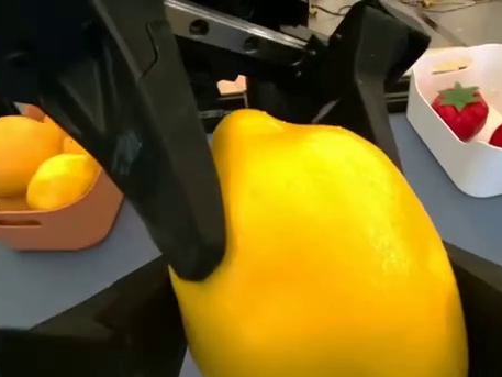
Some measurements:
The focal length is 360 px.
the red strawberry near (459, 104) z distance from camera	416 mm.
object width the red strawberry near (459, 104)	61 mm.
camera-to-yellow dimpled lemon near (64, 177) distance	334 mm.
